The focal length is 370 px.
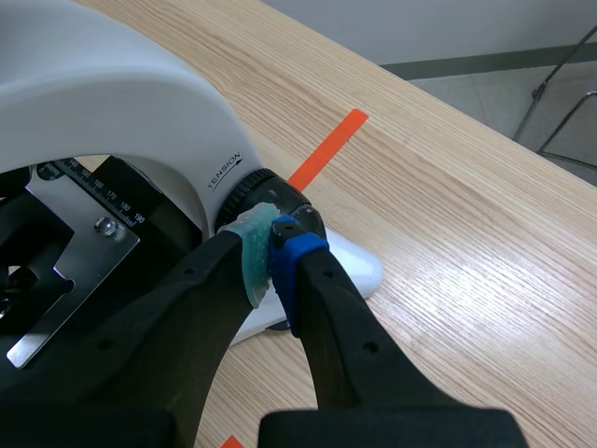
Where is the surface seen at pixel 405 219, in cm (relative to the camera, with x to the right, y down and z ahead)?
(10.2, -0.2, 37.2)

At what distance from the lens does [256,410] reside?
31.3 centimetres

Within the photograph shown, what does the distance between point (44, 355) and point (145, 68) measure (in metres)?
0.127

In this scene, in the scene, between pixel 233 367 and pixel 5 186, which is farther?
pixel 233 367

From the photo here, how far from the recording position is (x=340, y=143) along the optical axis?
0.410 m

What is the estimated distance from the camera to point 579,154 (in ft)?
4.151

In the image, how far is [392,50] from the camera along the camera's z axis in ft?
4.139

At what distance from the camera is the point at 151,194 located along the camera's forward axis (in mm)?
184

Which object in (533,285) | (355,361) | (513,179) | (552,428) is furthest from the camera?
(513,179)

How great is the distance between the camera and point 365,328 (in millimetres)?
71

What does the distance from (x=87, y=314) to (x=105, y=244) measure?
0.032 metres

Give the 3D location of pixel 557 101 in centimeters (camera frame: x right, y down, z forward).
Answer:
(94.7, -45.3, 134.9)

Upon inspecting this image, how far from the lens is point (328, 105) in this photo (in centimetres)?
43.0

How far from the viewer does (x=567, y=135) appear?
4.245 ft

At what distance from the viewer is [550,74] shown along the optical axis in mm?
1376

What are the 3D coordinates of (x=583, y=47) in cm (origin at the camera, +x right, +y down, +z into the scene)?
(102.0, -64.0, 131.6)

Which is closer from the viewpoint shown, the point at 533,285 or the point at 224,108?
the point at 224,108

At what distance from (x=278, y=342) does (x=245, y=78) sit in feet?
1.030

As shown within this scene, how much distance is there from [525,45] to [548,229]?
3.947ft

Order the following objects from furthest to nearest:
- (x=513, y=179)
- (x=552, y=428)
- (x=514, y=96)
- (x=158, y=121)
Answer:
(x=514, y=96) > (x=513, y=179) > (x=552, y=428) > (x=158, y=121)

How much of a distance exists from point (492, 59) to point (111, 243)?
1526 mm

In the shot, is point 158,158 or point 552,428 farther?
point 552,428

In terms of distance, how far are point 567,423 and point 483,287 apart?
0.404 feet
